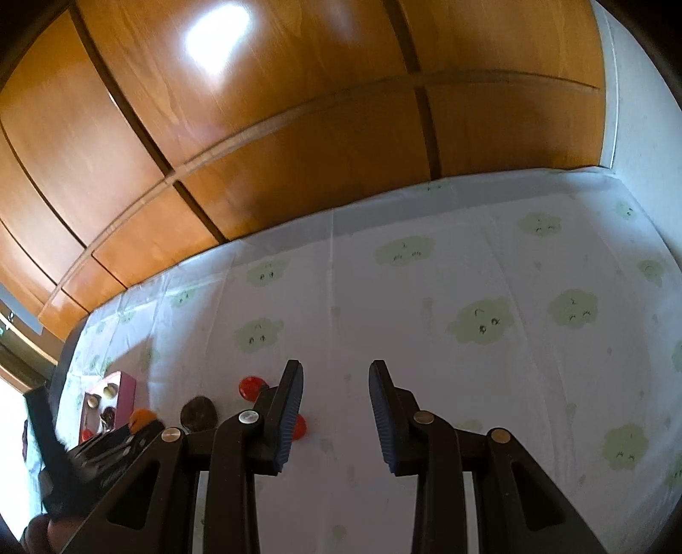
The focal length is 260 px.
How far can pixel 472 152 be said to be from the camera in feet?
0.996

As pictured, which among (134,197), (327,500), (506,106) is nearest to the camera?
(327,500)

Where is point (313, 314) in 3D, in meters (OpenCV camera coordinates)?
(-0.023, 0.018, 0.276)

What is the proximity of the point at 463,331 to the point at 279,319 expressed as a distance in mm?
191

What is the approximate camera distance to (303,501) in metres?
0.165

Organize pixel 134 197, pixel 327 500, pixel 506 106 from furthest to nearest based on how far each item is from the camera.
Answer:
pixel 134 197 → pixel 506 106 → pixel 327 500

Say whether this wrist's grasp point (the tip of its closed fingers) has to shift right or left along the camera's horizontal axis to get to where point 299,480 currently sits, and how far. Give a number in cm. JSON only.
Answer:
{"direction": "left", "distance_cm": 3.1}

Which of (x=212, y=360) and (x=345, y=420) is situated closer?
(x=345, y=420)

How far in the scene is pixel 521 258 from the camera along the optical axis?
0.744 ft

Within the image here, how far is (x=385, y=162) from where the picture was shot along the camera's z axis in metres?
0.331

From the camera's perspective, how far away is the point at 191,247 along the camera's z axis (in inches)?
17.85

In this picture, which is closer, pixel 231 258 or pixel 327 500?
pixel 327 500

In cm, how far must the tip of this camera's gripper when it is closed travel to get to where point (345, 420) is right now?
9.7

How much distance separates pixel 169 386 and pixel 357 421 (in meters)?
0.252

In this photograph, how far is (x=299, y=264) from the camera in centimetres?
32.9

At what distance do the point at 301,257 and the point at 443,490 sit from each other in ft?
1.027

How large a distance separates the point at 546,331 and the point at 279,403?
22.9 cm

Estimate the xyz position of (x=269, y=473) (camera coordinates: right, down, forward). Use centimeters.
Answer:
(-1.9, 5.1, 6.2)

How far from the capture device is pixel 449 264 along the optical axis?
25.5 cm

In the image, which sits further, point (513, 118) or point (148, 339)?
point (148, 339)

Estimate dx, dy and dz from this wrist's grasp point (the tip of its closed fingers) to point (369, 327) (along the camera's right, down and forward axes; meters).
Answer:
(0.031, -0.008, 0.117)

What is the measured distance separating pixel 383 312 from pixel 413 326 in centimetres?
3.3

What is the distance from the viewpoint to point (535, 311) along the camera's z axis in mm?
192

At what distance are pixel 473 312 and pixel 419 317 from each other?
5.2 cm

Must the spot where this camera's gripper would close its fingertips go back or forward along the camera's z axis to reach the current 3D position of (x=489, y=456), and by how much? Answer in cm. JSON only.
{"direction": "back", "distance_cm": 7.2}

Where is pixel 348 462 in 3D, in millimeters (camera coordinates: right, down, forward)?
(11, 130, 178)

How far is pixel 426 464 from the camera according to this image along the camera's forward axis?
5.8 centimetres
